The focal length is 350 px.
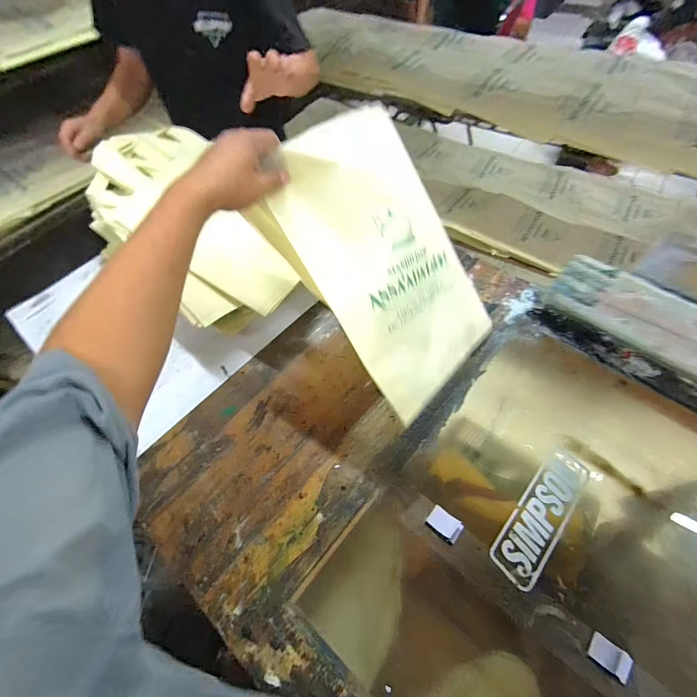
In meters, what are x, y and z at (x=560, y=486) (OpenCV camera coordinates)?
(0.297, 0.194, 0.484)

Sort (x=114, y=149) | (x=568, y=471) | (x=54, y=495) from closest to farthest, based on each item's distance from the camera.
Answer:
(x=54, y=495) < (x=568, y=471) < (x=114, y=149)

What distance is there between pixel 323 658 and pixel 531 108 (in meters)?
1.285

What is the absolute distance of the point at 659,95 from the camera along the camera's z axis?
910mm

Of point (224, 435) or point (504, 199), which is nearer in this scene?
point (224, 435)

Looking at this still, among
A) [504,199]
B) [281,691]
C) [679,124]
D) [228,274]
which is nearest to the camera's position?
[281,691]

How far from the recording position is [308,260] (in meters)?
0.446

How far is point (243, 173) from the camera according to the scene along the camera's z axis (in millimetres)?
367

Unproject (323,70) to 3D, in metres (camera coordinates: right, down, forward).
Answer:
(-0.079, -0.864, 1.075)

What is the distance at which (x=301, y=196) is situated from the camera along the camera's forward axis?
46.2 centimetres

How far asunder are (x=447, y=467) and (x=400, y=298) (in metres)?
0.891

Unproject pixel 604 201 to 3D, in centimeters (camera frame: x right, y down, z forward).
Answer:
(93.3, -53.6, 126.4)

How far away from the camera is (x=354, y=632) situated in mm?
516

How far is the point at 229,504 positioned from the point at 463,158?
156.3cm

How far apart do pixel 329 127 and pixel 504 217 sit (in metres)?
0.990

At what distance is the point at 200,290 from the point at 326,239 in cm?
24.1

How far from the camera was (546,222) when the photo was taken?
1.239 m

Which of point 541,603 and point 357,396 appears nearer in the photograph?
point 541,603

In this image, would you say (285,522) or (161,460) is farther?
(161,460)

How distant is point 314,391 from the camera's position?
22.98 inches

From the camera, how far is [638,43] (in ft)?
5.999

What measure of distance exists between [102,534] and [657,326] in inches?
14.46

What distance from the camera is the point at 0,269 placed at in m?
1.070
